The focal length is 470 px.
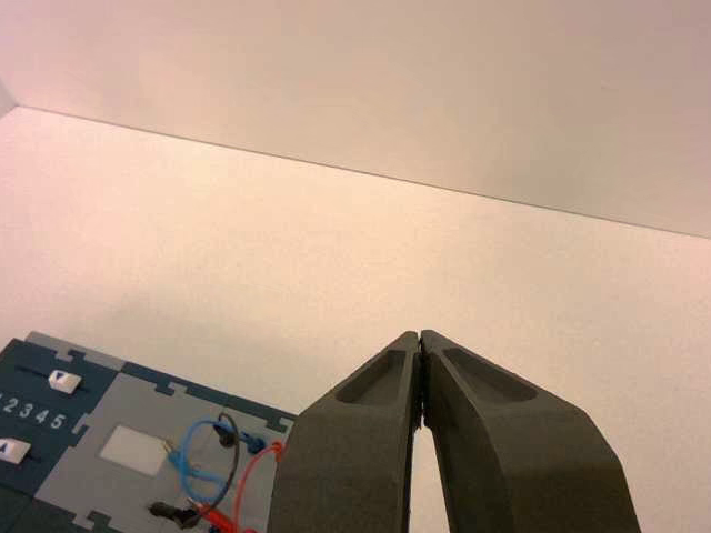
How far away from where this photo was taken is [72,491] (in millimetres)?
355

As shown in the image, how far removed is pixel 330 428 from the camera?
0.263ft

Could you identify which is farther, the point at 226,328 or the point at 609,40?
the point at 226,328

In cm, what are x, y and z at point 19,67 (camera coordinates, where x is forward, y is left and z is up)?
(73.6, 49.5, 29.6)

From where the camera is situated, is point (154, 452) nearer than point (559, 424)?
No

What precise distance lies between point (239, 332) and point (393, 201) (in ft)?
0.826

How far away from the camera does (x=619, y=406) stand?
431mm

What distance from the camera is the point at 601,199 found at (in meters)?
0.548

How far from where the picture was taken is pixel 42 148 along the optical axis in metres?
0.737

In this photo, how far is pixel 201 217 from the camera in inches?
24.67

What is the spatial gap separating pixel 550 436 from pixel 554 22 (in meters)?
0.463

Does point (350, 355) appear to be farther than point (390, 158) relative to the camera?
No

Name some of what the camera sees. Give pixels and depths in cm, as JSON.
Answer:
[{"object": "top slider", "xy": [64, 380], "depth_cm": 39.1}]

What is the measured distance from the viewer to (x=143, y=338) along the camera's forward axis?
1.730ft

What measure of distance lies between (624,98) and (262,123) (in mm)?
442

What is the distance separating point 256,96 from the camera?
0.616 m

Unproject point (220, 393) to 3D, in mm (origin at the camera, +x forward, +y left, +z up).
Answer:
(389, 107, -102)

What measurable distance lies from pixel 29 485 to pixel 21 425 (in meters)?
0.051
